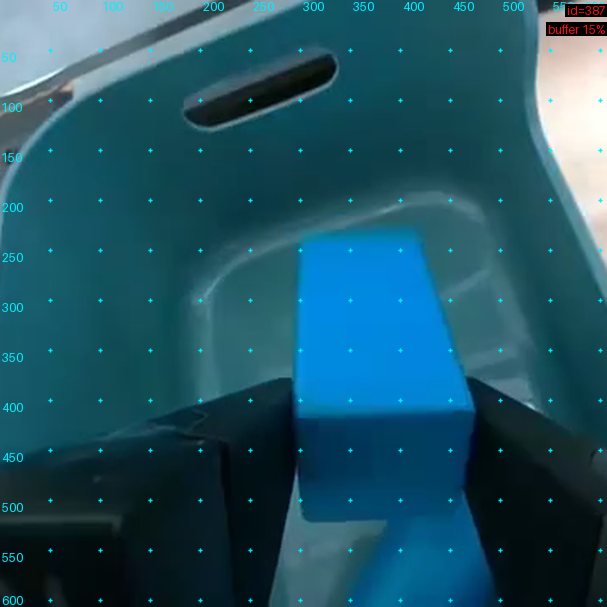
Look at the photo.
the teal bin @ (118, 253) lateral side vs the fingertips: left
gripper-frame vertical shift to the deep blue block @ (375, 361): up 1.4 cm
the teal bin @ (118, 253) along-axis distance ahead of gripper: 7.8 cm
